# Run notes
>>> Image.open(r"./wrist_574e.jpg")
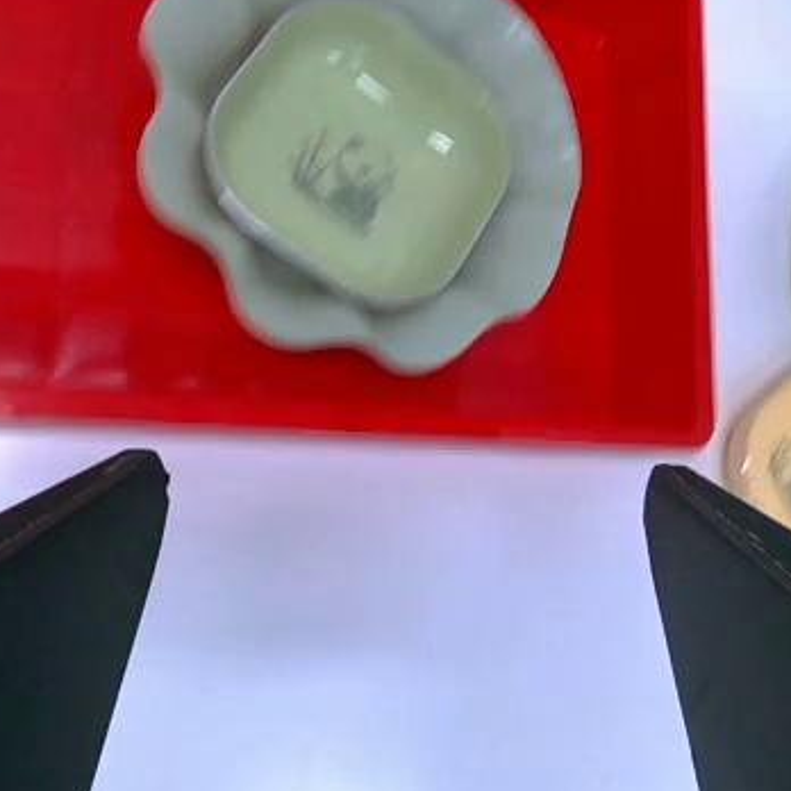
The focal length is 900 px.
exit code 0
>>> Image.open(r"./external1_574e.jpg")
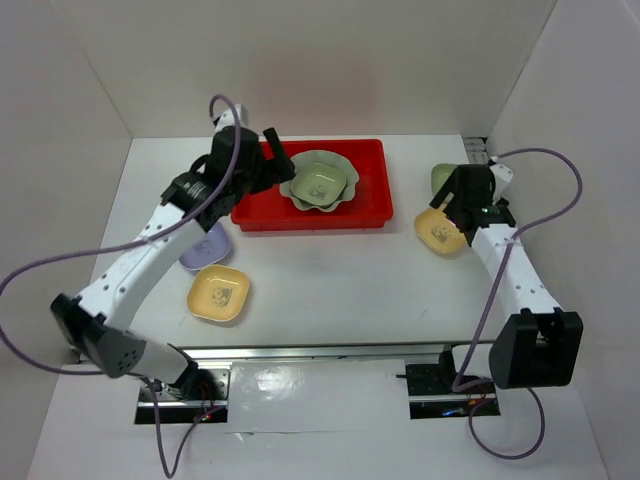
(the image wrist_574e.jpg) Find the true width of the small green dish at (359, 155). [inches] 5.6 inches
